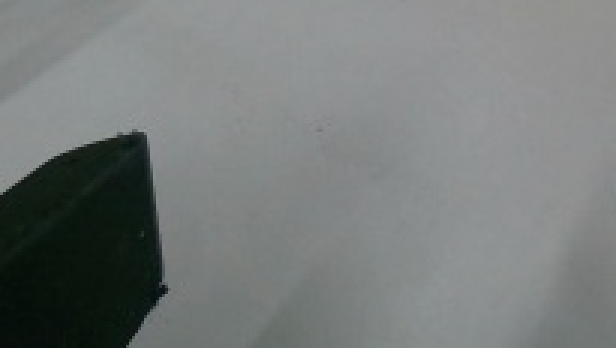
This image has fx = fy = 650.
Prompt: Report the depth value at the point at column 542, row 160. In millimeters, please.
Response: 151 mm

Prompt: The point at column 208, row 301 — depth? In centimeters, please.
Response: 13.3 cm

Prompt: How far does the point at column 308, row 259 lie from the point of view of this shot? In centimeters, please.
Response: 13.7 cm

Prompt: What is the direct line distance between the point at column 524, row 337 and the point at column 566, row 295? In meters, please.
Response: 0.014 m

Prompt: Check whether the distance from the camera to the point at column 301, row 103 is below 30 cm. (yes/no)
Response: Yes

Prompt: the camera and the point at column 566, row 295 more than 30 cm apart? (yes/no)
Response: No

